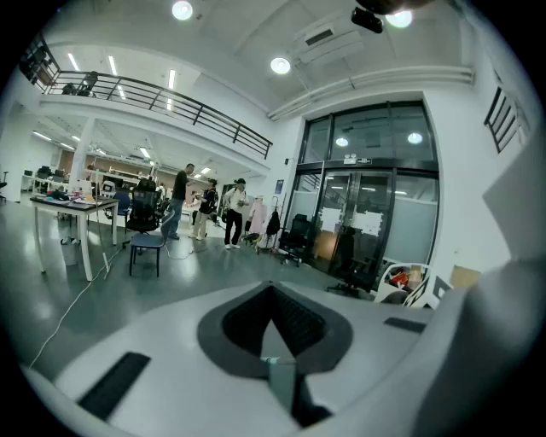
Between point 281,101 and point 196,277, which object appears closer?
point 196,277

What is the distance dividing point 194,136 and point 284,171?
8.587 ft

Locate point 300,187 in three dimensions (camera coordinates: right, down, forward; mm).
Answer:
(818, -925, 3731)

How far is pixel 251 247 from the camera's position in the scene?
11.642 feet

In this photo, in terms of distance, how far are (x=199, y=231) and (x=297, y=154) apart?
3550 millimetres

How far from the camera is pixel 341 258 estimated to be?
183.5cm

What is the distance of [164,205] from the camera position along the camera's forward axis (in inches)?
136.40

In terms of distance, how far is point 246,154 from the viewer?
3587 mm

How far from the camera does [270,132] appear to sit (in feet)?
13.486

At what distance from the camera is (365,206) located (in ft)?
7.687

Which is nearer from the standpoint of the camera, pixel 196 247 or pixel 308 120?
pixel 196 247

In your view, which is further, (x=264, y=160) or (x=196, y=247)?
(x=264, y=160)

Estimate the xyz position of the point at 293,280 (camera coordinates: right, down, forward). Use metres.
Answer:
(0.365, 1.102, 2.135)

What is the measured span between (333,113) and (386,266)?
4214mm

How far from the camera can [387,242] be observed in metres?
1.953

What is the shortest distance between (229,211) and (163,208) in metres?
2.622

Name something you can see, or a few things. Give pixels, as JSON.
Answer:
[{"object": "ceiling lights", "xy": [280, 65]}]

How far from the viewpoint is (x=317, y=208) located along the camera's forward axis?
10.224 feet
